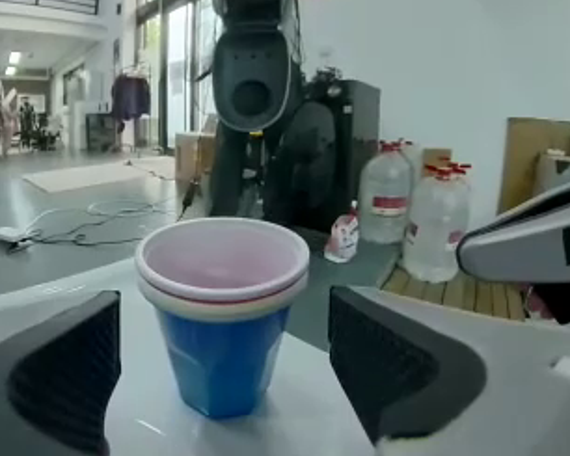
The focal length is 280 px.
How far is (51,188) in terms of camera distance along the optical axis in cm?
194.8

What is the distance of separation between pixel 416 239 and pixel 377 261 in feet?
0.72

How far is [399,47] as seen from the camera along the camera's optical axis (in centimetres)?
172.3

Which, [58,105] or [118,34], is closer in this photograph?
[118,34]

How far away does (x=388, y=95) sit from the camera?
6.248ft

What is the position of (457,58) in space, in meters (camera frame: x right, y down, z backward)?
(1.207, -1.037, -1.562)

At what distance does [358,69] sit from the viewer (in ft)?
6.36

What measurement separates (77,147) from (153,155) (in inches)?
84.32

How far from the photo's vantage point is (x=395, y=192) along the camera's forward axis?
144.7 cm

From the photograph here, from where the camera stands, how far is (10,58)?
370.8 cm

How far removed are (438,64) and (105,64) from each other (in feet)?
18.01

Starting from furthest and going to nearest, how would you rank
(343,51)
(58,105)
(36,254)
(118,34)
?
(58,105) → (118,34) → (343,51) → (36,254)

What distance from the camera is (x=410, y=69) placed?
5.749 ft

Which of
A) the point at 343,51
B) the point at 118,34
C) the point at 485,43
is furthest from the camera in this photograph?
the point at 118,34

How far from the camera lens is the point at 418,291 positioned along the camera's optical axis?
53.62 inches

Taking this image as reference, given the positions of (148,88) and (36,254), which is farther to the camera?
(148,88)

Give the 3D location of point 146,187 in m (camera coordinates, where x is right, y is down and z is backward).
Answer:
(-1.238, -0.327, -2.326)

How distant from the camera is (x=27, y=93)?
4.55 metres

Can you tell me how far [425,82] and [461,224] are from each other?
3.547 ft

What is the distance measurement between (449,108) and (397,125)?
38.4cm

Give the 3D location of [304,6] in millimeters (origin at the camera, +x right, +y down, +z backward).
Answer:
(241, -1843, -1927)

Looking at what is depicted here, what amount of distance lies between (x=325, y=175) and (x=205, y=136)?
51.30 inches

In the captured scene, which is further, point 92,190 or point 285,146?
point 92,190
